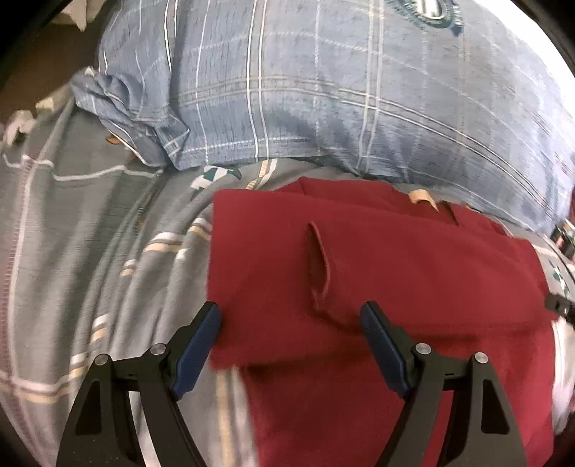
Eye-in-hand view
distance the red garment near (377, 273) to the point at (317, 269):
1.6 in.
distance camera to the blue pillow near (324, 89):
8.5 in.
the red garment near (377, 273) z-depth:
5.4 in.
